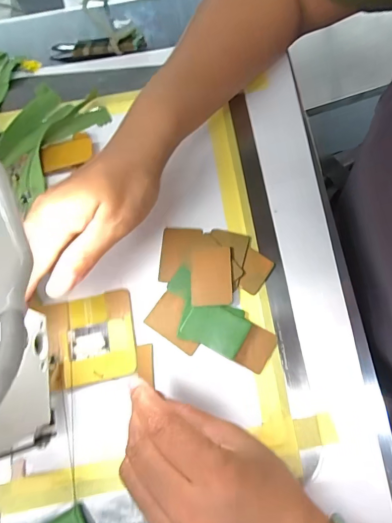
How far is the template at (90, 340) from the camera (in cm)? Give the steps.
Endpoints: (48, 347), (135, 333)
Real span ≈ 7.4 cm
Span in the image = sqrt((135 - 48)^2 + (347 - 333)^2) = 88 px
Focal length ≈ 350 px
Distance = focal length * real span / span in the image = 350 * 7.4 / 88 = 29.4 cm
